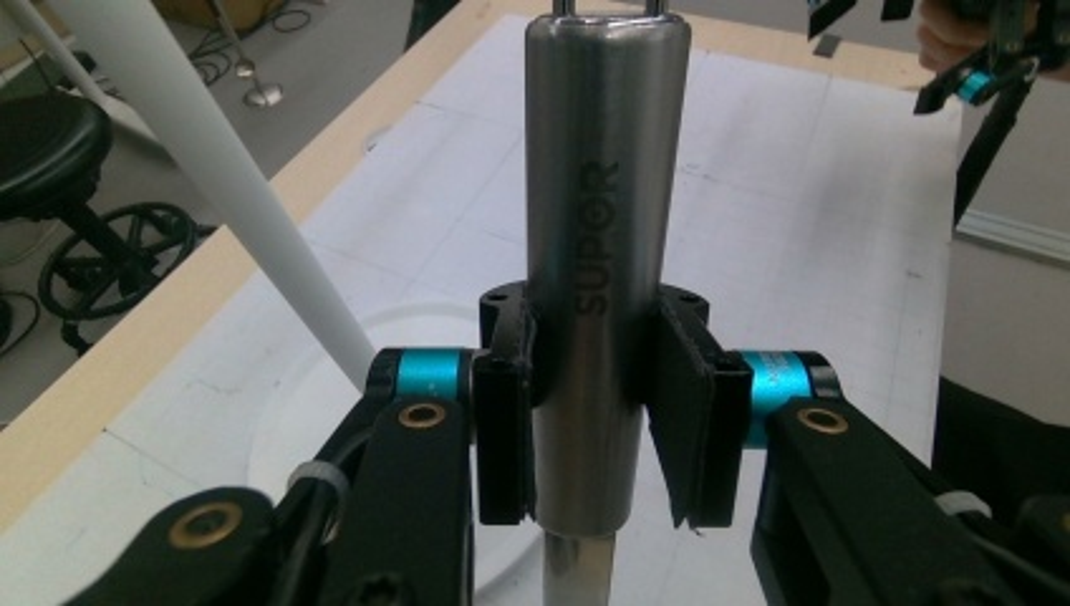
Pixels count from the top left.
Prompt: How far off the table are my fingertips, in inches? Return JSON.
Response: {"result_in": 9.5}

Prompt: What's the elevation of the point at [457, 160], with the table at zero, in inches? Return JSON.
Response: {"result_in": 0.0}

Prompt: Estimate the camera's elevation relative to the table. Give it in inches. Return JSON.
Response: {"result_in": 13.3}

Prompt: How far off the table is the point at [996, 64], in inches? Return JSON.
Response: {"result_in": 5.9}

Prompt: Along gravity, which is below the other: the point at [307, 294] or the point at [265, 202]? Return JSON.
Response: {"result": "point at [307, 294]"}

